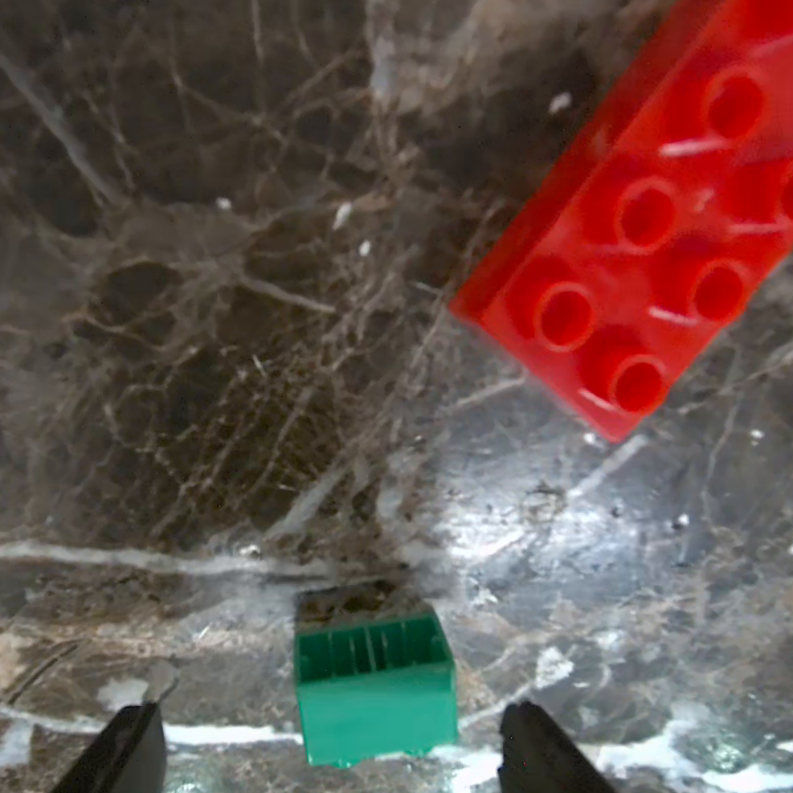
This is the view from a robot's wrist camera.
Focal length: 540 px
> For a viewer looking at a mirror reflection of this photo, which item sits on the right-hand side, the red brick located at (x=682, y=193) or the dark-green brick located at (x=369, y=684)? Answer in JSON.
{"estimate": "the dark-green brick"}
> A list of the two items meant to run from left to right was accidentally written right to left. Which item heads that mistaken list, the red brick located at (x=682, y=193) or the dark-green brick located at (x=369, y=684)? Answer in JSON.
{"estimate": "the red brick"}
